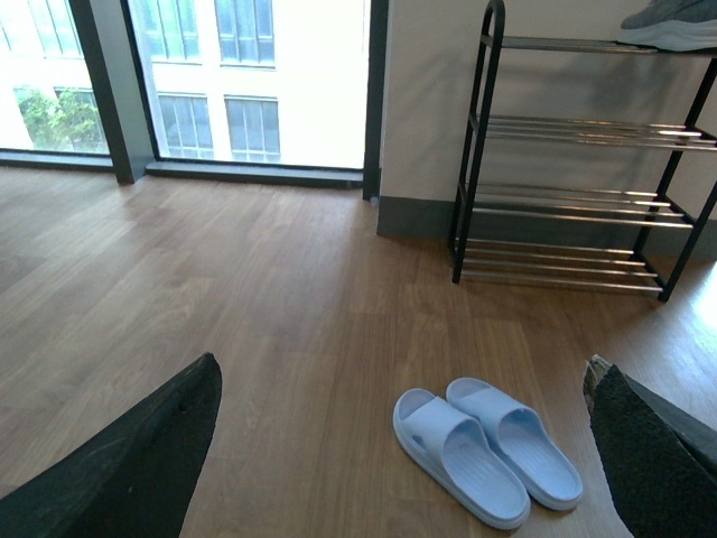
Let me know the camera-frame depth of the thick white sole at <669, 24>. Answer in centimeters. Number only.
76.5
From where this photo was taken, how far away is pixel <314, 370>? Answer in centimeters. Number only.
81.3
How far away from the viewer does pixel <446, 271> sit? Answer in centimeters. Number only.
108.9
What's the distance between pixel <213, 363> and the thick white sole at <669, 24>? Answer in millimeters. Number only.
985
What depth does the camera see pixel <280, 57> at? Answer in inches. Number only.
61.3
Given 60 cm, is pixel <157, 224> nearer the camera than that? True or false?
false
